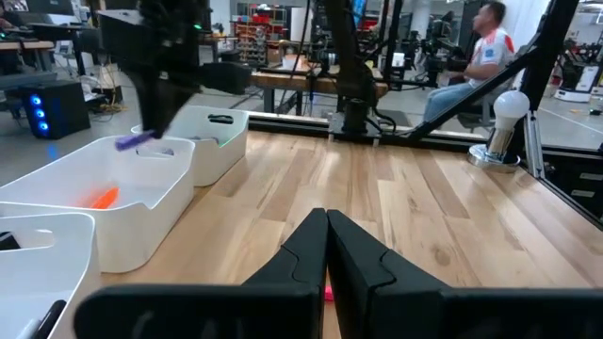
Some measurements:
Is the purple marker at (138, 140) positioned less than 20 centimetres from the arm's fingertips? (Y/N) N
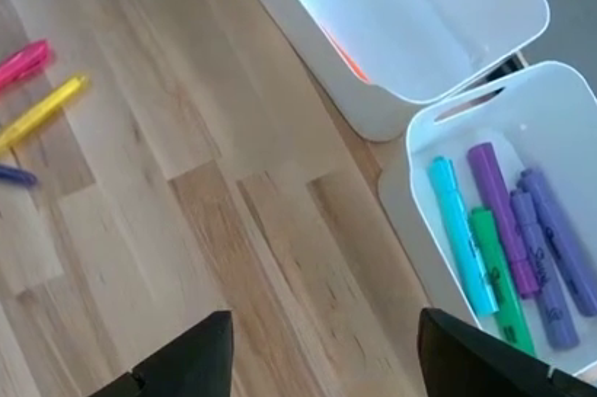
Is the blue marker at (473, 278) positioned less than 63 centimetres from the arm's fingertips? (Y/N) Y
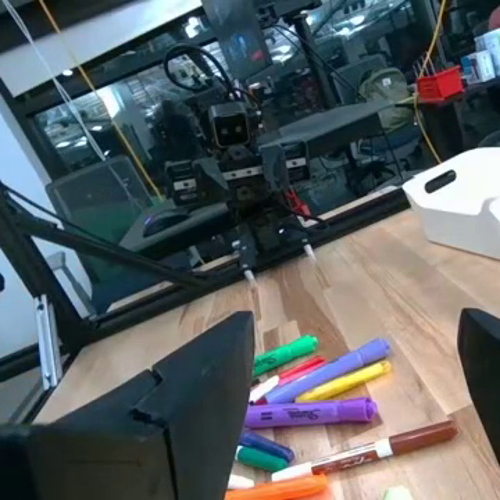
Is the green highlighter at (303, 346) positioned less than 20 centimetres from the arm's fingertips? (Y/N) N
